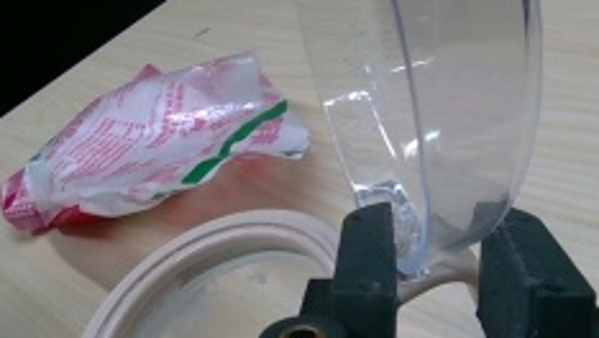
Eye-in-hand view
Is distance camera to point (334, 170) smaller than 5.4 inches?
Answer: No.
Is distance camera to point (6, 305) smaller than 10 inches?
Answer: No.
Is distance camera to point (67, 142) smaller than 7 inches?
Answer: No.
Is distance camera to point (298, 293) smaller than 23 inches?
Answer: Yes.
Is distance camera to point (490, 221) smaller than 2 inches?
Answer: No.
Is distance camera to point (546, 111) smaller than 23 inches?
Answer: Yes.
